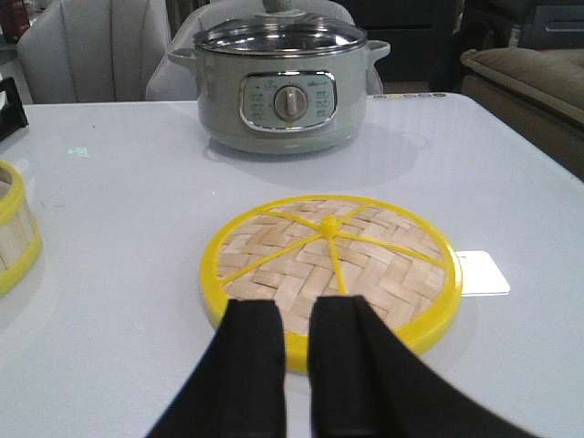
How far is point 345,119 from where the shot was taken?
59.9 centimetres

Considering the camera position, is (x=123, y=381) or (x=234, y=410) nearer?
(x=234, y=410)

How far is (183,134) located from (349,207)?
36.8cm

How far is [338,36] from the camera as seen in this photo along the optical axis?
615 millimetres

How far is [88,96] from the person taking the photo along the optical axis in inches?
59.52

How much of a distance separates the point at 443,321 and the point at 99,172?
0.466 metres

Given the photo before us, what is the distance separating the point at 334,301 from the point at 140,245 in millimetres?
367

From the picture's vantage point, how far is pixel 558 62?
4.232 ft

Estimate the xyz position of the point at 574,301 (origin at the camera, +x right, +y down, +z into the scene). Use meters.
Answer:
(0.228, 0.074, 0.363)

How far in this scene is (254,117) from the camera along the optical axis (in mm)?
562

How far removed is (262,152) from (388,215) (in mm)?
227

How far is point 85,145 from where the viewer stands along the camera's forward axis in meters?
0.671

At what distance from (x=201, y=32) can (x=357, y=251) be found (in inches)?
17.49

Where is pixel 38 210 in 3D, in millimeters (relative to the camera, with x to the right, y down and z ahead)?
(-280, 2, 507)

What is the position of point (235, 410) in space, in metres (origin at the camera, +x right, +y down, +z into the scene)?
(-0.009, 0.033, 0.074)

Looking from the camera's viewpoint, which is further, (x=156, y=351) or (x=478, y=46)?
(x=478, y=46)

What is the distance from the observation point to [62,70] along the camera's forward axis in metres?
1.458

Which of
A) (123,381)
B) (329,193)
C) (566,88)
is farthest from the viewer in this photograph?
(566,88)

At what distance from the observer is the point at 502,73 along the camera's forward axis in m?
1.429

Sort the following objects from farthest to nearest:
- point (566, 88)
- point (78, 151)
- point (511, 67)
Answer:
point (511, 67) > point (566, 88) > point (78, 151)

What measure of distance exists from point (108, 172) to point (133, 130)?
157 millimetres

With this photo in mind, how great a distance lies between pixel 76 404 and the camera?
288mm
